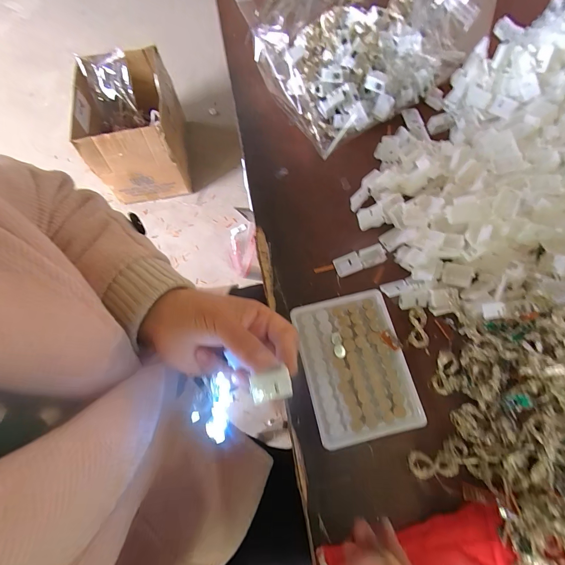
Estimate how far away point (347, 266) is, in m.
0.348
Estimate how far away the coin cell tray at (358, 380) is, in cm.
30.9
